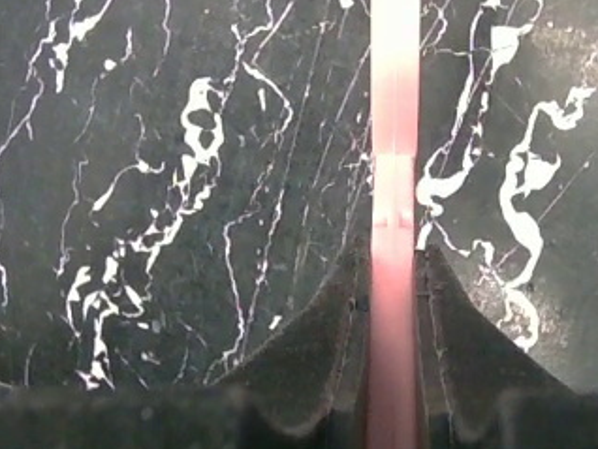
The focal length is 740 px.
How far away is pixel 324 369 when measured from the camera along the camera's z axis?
8.7 cm

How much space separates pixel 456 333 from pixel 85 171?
1.164ft

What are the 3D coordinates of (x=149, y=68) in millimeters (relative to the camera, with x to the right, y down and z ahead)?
(-78, -83, 399)

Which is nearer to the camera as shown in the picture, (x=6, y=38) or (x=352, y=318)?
(x=352, y=318)

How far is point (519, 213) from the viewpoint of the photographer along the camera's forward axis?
0.336 meters

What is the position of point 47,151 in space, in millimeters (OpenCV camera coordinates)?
(-138, -42, 429)

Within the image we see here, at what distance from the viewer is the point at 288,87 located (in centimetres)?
37.1

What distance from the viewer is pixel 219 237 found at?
1.300 feet

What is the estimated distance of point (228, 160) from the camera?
389 mm

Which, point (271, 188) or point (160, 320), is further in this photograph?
point (160, 320)

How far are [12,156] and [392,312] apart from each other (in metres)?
0.377

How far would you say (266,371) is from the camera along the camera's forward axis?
88 mm

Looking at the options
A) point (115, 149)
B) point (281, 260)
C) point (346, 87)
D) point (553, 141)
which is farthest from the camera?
point (115, 149)

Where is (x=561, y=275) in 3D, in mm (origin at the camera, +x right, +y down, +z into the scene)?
(122, 24, 333)

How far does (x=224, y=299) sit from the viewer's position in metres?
0.400

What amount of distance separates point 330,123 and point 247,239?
2.96 inches

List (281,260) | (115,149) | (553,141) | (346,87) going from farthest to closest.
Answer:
(115,149) → (281,260) → (346,87) → (553,141)

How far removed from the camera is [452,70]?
339 millimetres

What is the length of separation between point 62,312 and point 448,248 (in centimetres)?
22.3

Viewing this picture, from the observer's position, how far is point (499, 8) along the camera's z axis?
0.328 meters

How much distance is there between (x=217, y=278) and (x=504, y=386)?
326mm

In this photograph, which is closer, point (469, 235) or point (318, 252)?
point (469, 235)
